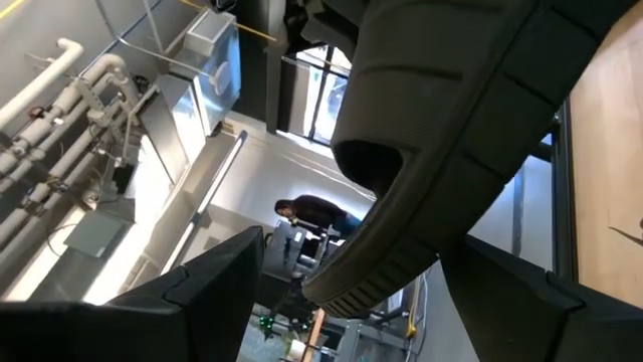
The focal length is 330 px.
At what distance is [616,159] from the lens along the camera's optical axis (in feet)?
1.384

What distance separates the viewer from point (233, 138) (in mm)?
4750

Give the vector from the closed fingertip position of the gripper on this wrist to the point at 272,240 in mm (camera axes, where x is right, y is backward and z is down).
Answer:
(-518, -3078, 534)

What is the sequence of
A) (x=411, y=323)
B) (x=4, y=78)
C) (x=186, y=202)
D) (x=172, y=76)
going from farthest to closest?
(x=186, y=202)
(x=172, y=76)
(x=411, y=323)
(x=4, y=78)

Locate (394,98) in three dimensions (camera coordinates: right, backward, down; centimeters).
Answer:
(1.9, -8.9, -2.4)

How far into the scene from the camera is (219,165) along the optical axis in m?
4.568

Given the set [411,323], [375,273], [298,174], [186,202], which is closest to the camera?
[375,273]

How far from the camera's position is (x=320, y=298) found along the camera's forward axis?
11.5 cm

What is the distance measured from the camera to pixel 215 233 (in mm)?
4681

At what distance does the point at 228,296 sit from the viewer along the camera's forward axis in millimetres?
75

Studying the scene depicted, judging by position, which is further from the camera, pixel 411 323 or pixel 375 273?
pixel 411 323

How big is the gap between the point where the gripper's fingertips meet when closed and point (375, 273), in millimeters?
14

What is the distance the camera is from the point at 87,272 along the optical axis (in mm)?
2790

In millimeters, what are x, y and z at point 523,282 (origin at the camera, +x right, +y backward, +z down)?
(42, -68, 21)

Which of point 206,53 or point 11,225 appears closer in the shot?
point 11,225

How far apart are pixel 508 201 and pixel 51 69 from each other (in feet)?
10.227

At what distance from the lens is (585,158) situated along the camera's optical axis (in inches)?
18.66

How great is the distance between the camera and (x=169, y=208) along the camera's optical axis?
4.246 metres

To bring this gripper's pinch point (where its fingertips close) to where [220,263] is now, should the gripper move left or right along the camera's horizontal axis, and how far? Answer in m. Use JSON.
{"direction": "left", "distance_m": 0.034}

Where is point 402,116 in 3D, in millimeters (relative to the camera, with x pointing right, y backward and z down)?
(21, -87, -18)

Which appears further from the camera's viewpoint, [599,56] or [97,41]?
[97,41]

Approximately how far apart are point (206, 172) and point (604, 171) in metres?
4.533

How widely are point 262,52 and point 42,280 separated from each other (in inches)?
124.03

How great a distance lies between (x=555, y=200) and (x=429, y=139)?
512mm

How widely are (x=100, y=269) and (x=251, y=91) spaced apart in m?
2.804

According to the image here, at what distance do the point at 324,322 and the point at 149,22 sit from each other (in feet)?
10.300

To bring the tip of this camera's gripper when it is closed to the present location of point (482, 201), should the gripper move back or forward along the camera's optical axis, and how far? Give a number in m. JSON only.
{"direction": "back", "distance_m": 0.024}
